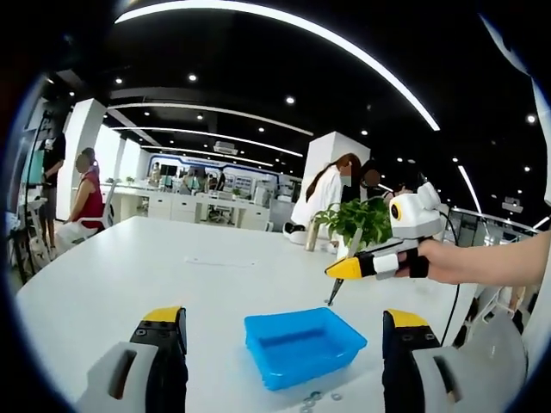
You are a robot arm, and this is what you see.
- far object pixel (359, 299) vs the container at (300, 344): pixel (359, 299)
- real distance the container at (300, 344) to pixel (393, 222): 26 cm
- 3D distance between pixel (287, 120) and pixel (186, 101): 207 cm
